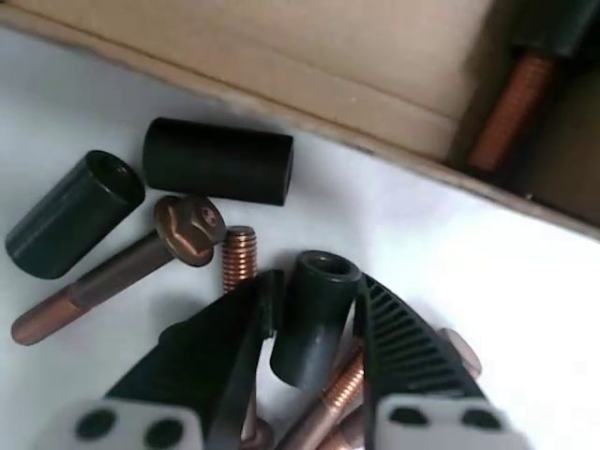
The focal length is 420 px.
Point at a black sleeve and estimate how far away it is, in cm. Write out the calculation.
Position in the image: (311, 328)
Edges: (289, 384), (335, 254)
Size in the image = √((335 − 289)² + (384 − 254)²) = 138 px
True size ≈ 3.9 cm
Distance from the camera = focal length × true size ÷ size in the image = 420 × 3.9 ÷ 138 = 11.9 cm
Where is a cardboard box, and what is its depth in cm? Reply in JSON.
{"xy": [282, 48], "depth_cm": 10.5}
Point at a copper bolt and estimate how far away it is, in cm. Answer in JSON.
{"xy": [142, 263], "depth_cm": 11.6}
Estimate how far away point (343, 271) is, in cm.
11.9
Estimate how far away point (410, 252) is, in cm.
11.7
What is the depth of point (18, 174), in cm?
11.6
